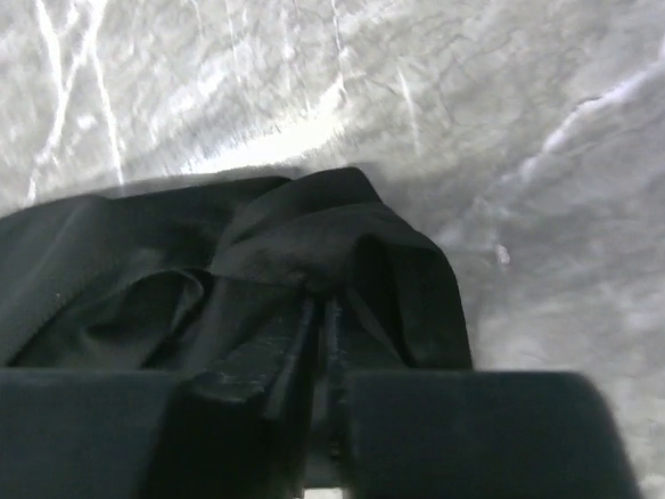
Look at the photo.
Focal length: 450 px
The distance from the camera to the spot at pixel [8, 29] comes out to 182 mm.
A string stretched from the spot at pixel [262, 95] to the spot at pixel [8, 29] would measure 114 mm.
The estimated distance from the spot at pixel [625, 253] to the spot at pixel [123, 43] is 200 mm.
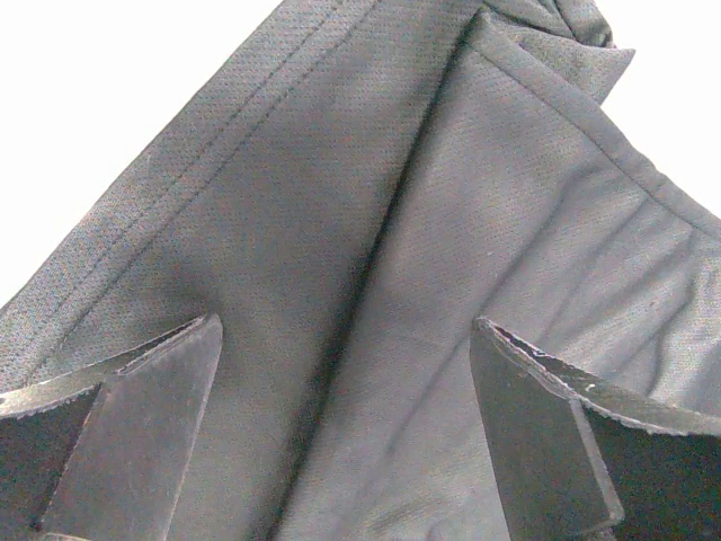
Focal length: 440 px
The distance from the camera to the spot at pixel [174, 477] comes out to 116 mm.
A string stretched from the spot at pixel [207, 468] to the spot at pixel [174, 477] would measure 60 mm.
The estimated distance from the spot at pixel [610, 218] to the spot at pixel [399, 104] is 106 mm.
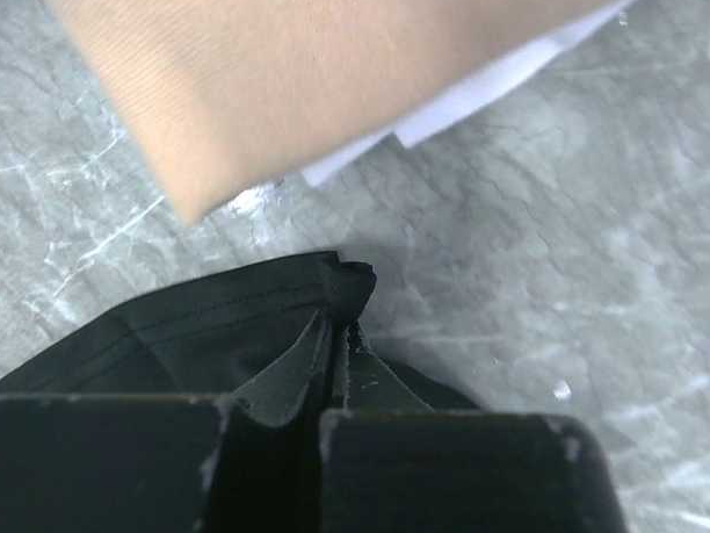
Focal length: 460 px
The distance from the camera to the spot at pixel [415, 483] comes out to 30 mm.
A string stretched from the spot at pixel [613, 282] to the spot at pixel [212, 141] would measure 140 mm.
The estimated distance from the spot at pixel [600, 170] to the spot at pixel [558, 336] is 59 mm.
